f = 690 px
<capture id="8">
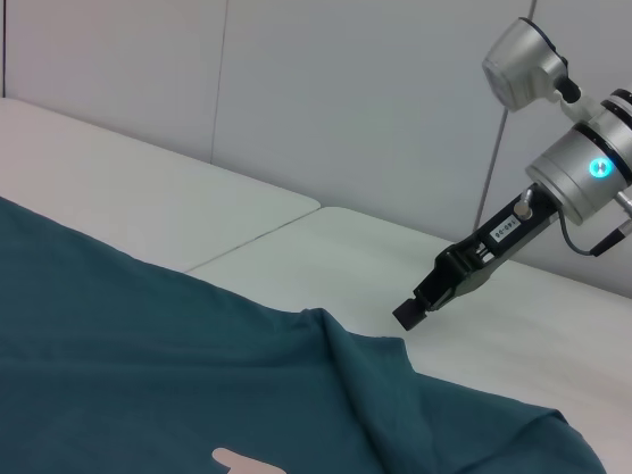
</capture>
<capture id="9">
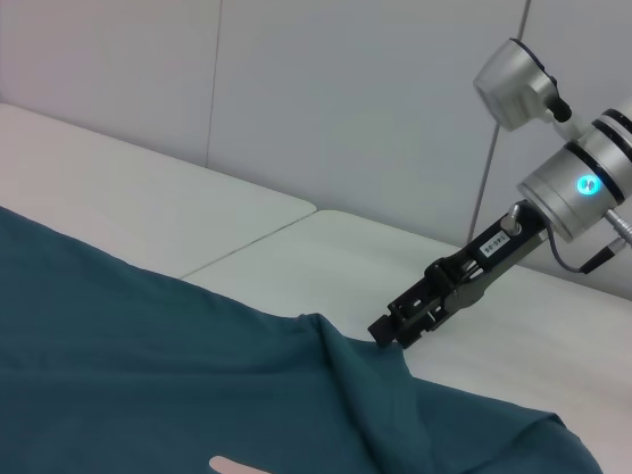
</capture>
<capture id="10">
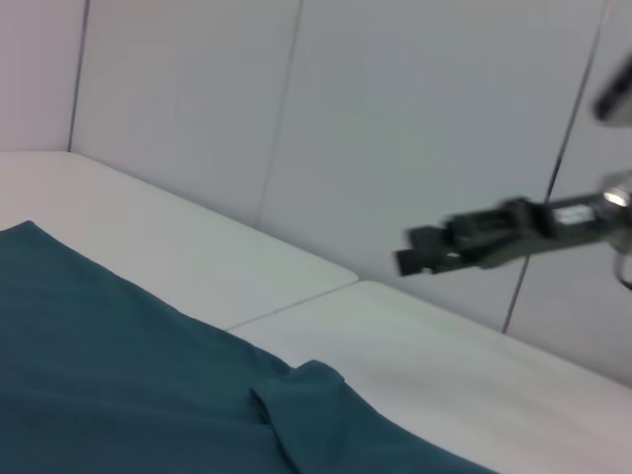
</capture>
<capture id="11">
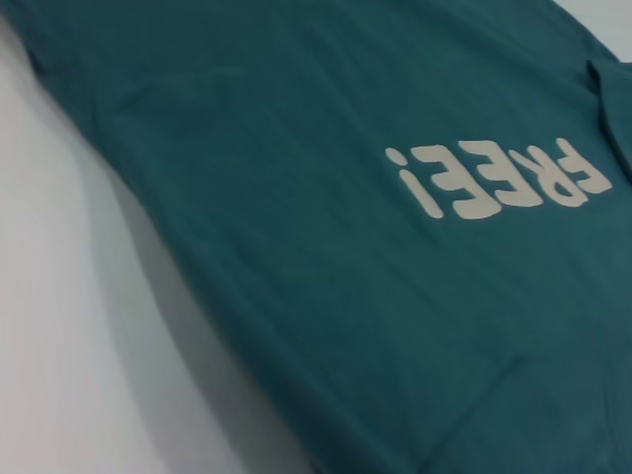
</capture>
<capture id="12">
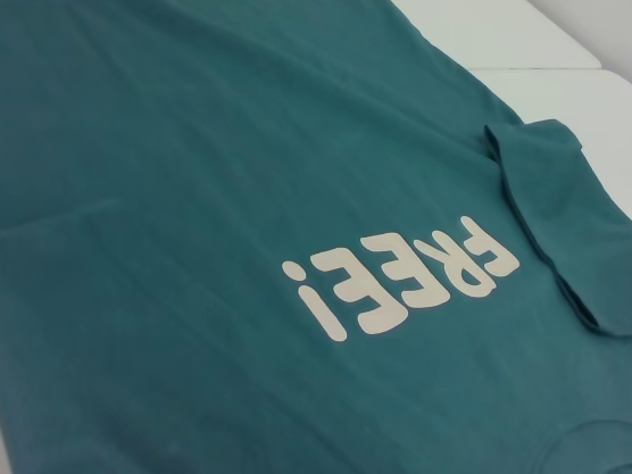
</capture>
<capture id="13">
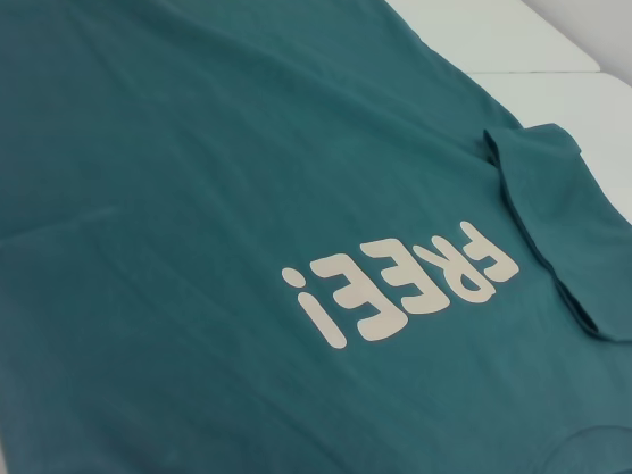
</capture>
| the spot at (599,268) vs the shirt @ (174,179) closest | shirt @ (174,179) |
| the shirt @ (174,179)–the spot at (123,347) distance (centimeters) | 11.3 |
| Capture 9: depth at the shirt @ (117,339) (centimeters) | 49.8 |
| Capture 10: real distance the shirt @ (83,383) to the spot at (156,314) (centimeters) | 14.0 |
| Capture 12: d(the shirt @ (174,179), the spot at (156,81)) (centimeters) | 8.8 |
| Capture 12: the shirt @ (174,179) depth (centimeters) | 35.0 |
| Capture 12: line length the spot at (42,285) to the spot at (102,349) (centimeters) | 3.5 |
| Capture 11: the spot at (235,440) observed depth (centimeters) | 22.1 |
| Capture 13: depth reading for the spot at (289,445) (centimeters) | 26.7 |
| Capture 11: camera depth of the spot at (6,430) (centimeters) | 19.4 |
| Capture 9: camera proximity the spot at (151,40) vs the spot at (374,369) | spot at (374,369) |
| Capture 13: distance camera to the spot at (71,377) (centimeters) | 24.8 |
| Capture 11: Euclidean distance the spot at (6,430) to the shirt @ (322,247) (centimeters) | 13.9 |
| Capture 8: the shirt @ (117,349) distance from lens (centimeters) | 47.7 |
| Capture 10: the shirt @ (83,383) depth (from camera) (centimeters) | 49.8 |
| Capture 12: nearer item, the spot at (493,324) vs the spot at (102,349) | spot at (102,349) |
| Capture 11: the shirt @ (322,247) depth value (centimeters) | 28.9 |
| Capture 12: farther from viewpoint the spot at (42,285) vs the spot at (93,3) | spot at (93,3) |
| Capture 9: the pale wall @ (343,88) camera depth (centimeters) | 85.7 |
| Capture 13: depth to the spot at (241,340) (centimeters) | 29.5 |
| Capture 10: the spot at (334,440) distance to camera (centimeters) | 50.2 |
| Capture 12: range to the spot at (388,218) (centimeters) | 40.6 |
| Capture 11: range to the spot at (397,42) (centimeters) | 44.9 |
